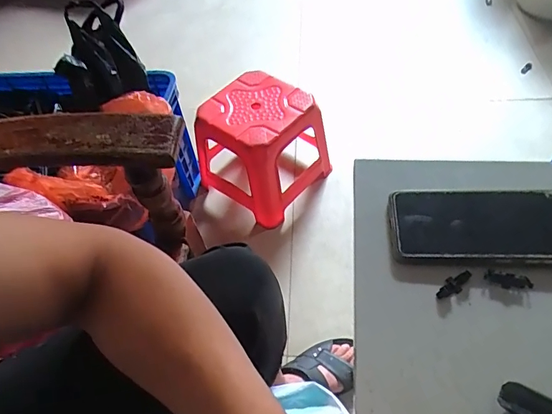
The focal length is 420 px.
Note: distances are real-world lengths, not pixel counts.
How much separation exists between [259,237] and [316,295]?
0.665 ft

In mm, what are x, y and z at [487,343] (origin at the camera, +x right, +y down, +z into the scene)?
(164, 106, 329)

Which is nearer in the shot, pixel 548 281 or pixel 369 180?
pixel 548 281

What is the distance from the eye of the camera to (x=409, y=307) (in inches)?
13.85

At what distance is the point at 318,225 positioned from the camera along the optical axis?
105.9 centimetres

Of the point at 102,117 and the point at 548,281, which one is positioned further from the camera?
the point at 102,117

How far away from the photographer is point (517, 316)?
1.111ft

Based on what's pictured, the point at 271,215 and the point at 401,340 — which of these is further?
the point at 271,215

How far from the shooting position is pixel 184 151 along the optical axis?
1.028m

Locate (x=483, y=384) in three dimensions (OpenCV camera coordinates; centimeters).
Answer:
(15.1, 13.0, 31.0)

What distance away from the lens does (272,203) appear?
3.315 feet

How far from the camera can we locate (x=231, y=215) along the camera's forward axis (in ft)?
3.618

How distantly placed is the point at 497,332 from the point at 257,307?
0.663 feet

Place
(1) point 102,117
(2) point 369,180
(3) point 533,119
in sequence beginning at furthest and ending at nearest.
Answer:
(3) point 533,119, (1) point 102,117, (2) point 369,180

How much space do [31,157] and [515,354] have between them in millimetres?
596

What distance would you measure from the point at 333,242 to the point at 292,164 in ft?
0.833

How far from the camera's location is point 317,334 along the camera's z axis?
33.89 inches

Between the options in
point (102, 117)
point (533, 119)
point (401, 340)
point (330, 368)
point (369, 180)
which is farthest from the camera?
point (533, 119)

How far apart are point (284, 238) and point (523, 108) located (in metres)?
0.859

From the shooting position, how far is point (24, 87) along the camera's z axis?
106.4cm

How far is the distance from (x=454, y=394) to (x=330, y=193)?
826mm

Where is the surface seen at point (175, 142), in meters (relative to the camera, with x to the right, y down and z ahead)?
(-0.131, -0.084, 0.555)

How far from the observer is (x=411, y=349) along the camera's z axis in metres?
0.332
